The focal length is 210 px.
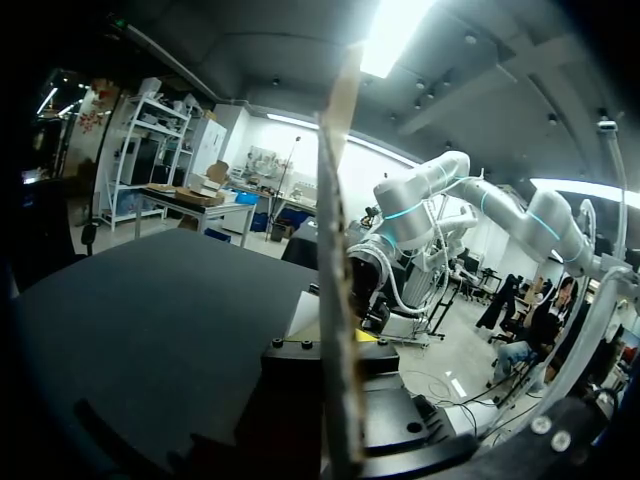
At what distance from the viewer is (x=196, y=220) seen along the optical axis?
1.724 meters

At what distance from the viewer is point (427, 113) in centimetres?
256.4

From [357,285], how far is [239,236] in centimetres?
327.9

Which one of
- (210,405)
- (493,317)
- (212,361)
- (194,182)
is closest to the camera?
(210,405)

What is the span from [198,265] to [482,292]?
5744mm

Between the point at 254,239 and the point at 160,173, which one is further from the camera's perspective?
the point at 254,239

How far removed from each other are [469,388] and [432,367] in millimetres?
433

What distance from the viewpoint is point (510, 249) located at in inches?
155.77

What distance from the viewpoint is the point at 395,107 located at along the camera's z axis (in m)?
3.279

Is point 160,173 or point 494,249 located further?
point 494,249

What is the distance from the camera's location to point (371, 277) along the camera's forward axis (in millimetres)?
337

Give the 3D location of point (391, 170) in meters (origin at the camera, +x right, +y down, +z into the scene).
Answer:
(1.490, -1.858, 4.687)

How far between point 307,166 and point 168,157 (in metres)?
3.002

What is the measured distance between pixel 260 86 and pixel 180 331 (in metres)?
4.991

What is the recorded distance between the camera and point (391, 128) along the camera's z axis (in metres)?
3.977

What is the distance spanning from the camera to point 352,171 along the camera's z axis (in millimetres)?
4570

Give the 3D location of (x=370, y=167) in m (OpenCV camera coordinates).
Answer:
(0.954, -1.872, 4.611)

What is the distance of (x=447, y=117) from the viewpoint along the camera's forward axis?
2.836m

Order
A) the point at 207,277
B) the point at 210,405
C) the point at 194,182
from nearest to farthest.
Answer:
the point at 210,405 → the point at 207,277 → the point at 194,182

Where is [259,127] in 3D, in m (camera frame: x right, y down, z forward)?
(-1.655, -2.836, 4.189)

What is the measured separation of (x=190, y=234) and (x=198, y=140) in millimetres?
3212

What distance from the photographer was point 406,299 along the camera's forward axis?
1.877m

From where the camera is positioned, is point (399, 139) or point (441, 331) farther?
point (399, 139)
